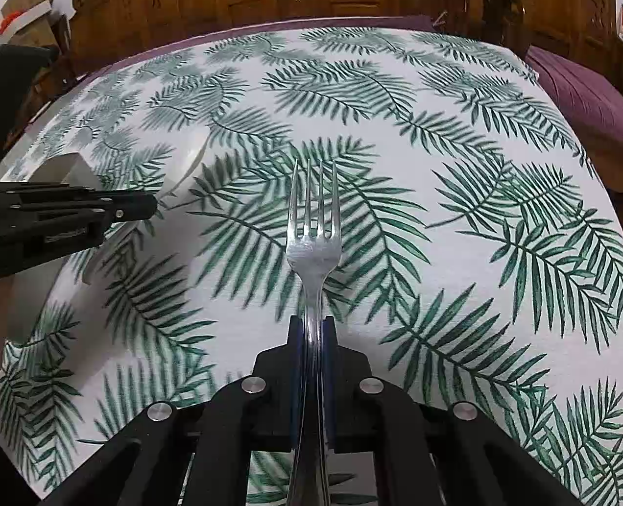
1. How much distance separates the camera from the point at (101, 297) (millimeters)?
It's 201mm away.
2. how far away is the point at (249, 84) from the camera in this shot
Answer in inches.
I'd say 14.3in.
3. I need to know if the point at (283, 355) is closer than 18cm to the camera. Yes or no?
yes
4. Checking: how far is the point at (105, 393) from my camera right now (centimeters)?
That's 15.8cm.
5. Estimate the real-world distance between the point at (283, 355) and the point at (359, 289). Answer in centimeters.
Roughly 9.5cm.
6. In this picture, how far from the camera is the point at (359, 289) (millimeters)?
182mm from the camera.
